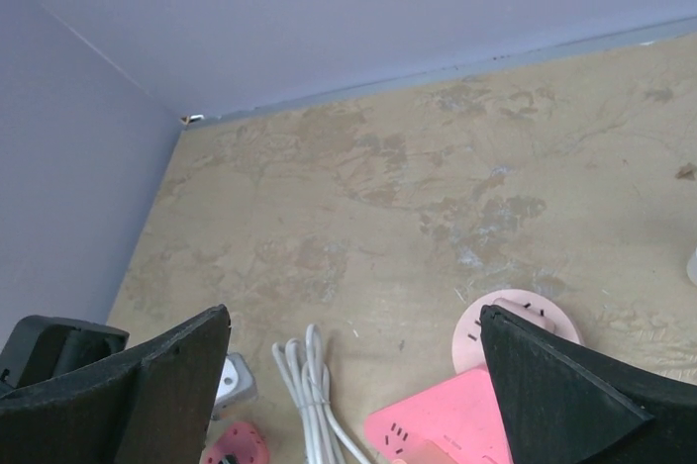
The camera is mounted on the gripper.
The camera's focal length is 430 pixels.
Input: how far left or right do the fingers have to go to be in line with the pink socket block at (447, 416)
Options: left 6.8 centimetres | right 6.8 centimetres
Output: right 6.8 centimetres
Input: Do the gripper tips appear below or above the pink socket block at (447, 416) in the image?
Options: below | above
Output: above
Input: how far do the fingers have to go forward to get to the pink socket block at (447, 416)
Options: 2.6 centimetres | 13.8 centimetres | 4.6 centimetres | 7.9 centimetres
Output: 4.6 centimetres
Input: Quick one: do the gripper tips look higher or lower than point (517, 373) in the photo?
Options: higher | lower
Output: higher
